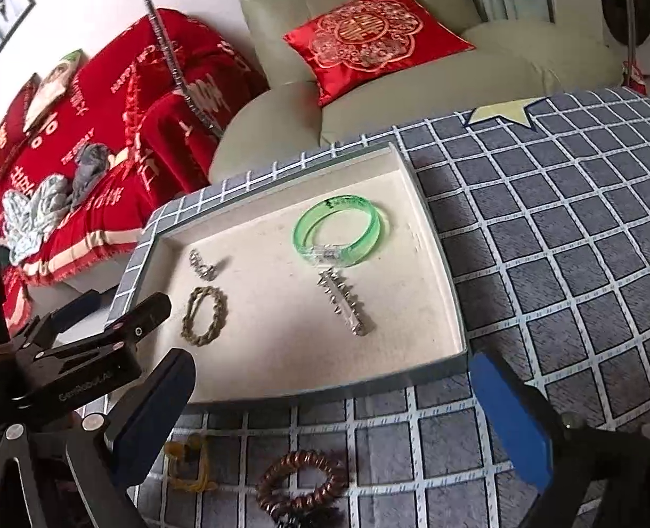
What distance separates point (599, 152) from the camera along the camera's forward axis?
0.222 meters

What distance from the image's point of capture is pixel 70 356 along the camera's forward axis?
14.4cm

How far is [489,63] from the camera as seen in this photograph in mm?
543

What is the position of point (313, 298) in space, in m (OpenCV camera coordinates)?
(-0.009, 0.026, 0.253)

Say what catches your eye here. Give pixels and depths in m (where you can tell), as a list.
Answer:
- checked cloth (581, 268): 0.179 m
- tray (439, 268)
- brown beaded bracelet (301, 481)

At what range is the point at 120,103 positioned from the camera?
1.172m

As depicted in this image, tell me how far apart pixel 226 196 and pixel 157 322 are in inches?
10.23

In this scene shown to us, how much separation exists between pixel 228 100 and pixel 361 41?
1.969ft

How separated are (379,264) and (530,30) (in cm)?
82.3

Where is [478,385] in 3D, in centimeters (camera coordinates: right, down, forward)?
(5.3, 4.2, 9.8)

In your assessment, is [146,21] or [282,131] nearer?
[282,131]

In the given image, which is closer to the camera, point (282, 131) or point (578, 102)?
point (578, 102)

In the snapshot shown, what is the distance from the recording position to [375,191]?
30.1cm

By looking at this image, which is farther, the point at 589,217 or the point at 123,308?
the point at 123,308

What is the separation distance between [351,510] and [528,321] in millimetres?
159

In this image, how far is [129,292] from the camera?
36.3 cm

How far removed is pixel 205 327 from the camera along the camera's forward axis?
279mm

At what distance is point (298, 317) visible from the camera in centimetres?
24.7
